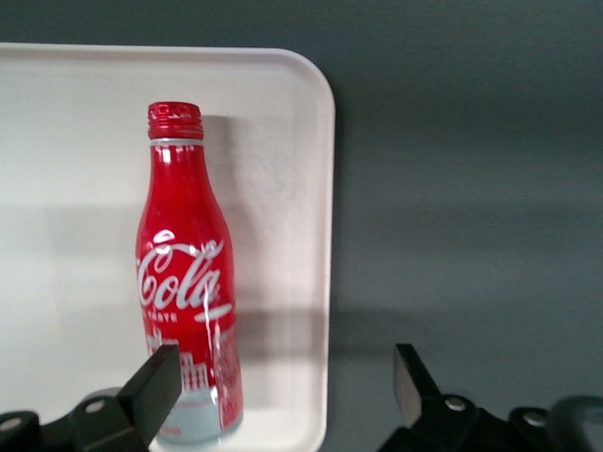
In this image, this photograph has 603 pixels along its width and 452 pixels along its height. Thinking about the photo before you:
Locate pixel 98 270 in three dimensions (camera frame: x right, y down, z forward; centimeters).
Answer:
(-13.3, 2.8, 23.1)

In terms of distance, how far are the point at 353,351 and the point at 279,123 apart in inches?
6.09

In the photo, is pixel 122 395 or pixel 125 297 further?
pixel 125 297

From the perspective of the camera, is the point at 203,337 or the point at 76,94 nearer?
the point at 203,337

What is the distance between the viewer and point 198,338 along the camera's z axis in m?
0.184

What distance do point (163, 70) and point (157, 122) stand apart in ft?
0.194

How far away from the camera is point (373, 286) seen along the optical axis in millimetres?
235

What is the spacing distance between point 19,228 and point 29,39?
113mm

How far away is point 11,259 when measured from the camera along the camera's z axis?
0.229 meters

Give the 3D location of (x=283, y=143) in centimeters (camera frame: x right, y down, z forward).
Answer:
(-1.4, -5.0, 22.1)

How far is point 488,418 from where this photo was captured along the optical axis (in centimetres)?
9.7

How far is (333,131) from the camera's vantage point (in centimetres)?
21.1

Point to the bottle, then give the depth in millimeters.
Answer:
[187, 273], 178 millimeters

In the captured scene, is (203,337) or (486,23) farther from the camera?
(486,23)

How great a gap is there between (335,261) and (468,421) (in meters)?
0.148

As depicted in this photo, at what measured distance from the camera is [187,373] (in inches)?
7.28

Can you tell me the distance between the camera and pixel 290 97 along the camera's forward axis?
21.7cm

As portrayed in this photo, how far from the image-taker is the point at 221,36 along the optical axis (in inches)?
8.34
